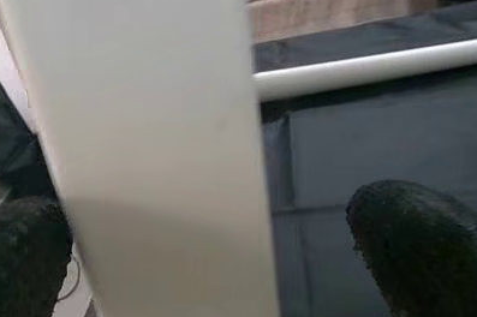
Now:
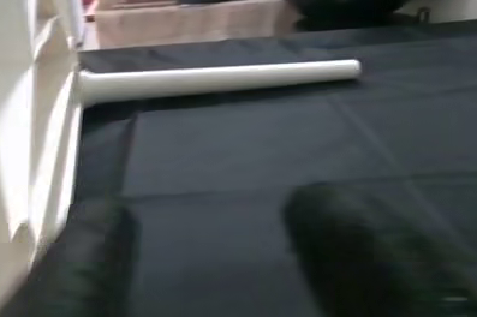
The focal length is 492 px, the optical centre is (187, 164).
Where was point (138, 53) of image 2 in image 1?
[270, 48]
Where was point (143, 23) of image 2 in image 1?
[264, 16]
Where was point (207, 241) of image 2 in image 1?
hidden
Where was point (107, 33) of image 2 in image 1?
hidden
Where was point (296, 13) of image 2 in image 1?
out of view
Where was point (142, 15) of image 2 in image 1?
[262, 7]
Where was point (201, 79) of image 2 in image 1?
[355, 70]
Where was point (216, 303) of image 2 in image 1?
out of view
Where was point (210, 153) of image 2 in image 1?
[387, 153]
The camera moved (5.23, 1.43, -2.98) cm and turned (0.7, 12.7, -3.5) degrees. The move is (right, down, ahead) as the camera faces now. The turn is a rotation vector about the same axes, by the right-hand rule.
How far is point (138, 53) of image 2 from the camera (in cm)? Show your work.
Same point in image 1: (270, 48)
Lens distortion: small
Without the rotation = (270, 48) rotated by (-0.7, -12.7, 3.5) degrees = (167, 58)
Parallax in x = 167 − 138 = 29 px
Pixels from centre = 167 − 187 = -20 px
Depth = (focal length × move right − pixels from centre × move ahead) / parallax = (492 × 5.23 − (-20) × (-2.98)) / 29 = (2573.16 − 59.6) / 29 = 2513.56 / 29 = 86.7 cm
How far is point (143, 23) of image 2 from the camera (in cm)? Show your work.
Same point in image 1: (264, 16)
Lens distortion: small
Without the rotation = (264, 16) rotated by (-0.7, -12.7, 3.5) degrees = (163, 26)
Parallax in x = 163 − 143 = 20 px
Pixels from centre = 163 − 187 = -24 px
Depth = (focal length × move right − pixels from centre × move ahead) / parallax = (492 × 5.23 − (-24) × (-2.98)) / 20 = (2573.16 − 71.52) / 20 = 2501.64 / 20 = 125.1 cm
